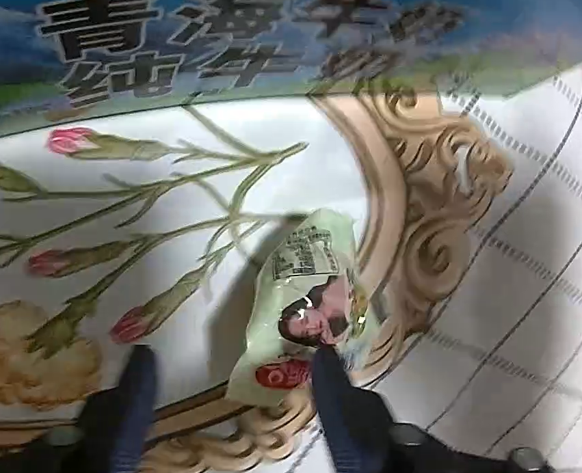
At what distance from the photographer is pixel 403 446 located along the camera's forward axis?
0.072m

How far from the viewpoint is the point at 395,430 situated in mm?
77

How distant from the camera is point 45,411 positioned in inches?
4.51

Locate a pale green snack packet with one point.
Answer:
(311, 308)

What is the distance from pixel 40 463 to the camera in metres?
0.059

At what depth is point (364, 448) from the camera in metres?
0.074
